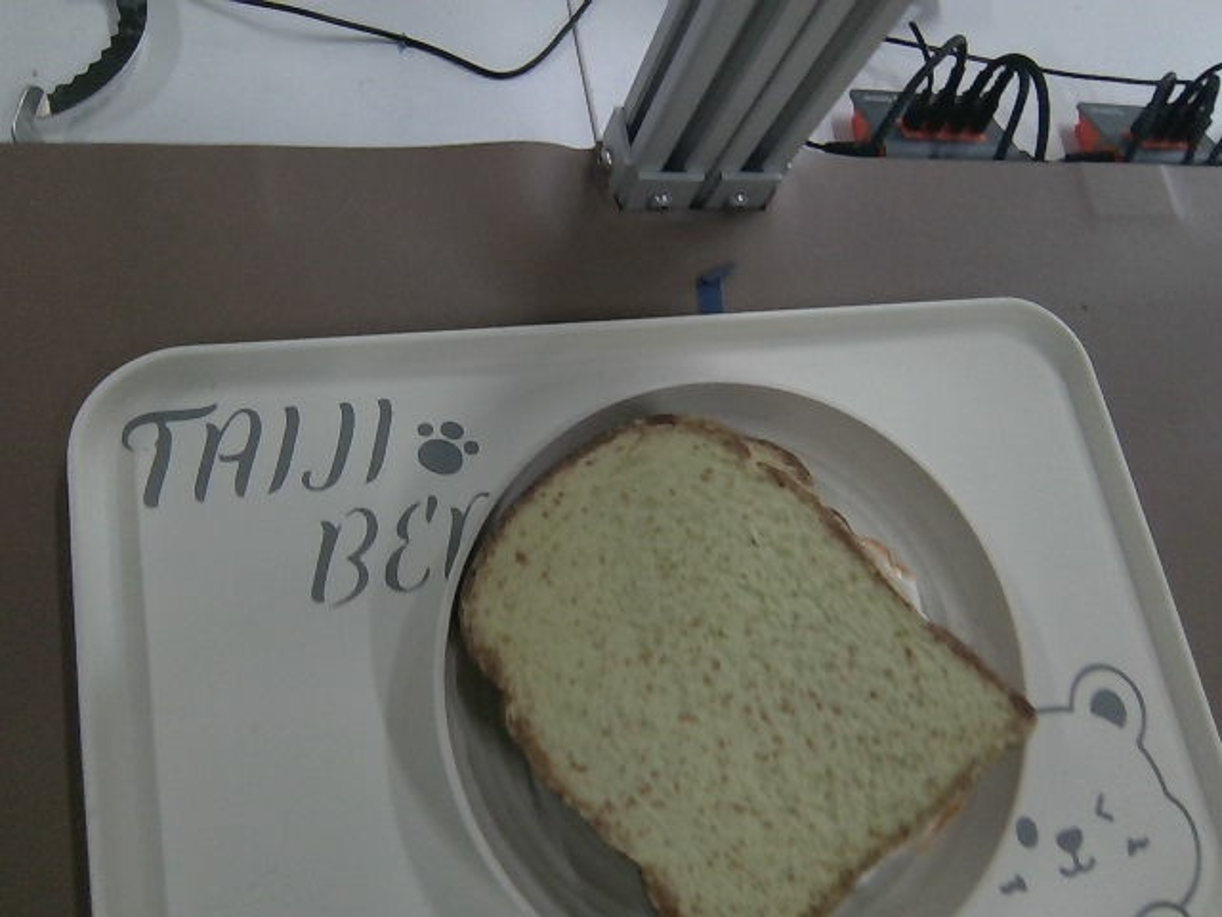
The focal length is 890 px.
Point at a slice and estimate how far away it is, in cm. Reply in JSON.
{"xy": [718, 682], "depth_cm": 24.9}
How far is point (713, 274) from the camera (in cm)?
34.8
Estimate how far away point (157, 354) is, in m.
0.27
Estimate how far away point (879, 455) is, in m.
0.33
